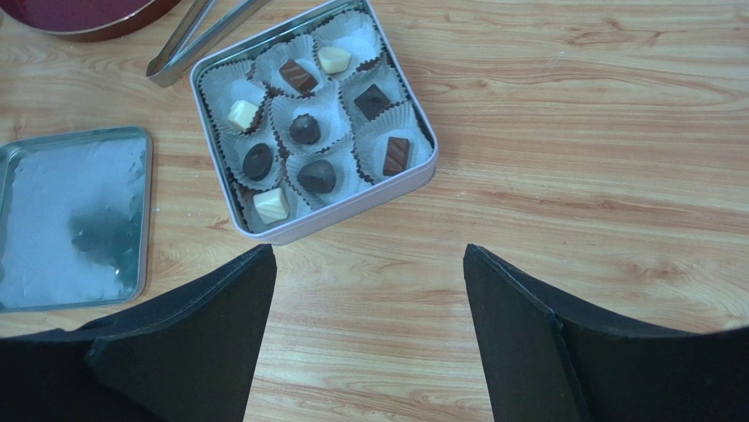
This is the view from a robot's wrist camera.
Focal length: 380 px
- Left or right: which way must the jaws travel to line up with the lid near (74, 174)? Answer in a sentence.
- In this image, the lid sits on the gripper's left.
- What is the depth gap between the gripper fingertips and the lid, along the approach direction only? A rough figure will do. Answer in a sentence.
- Measured along the approach axis, the fingertips are short of the lid by 207mm.
